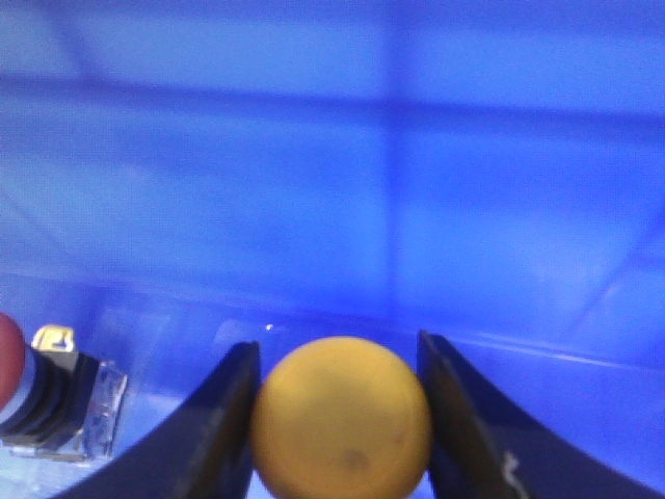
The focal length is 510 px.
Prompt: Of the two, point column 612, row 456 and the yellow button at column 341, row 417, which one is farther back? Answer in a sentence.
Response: The more distant is point column 612, row 456.

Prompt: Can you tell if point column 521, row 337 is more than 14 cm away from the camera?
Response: yes

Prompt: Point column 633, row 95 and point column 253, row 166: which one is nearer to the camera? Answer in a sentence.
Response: It's point column 633, row 95.

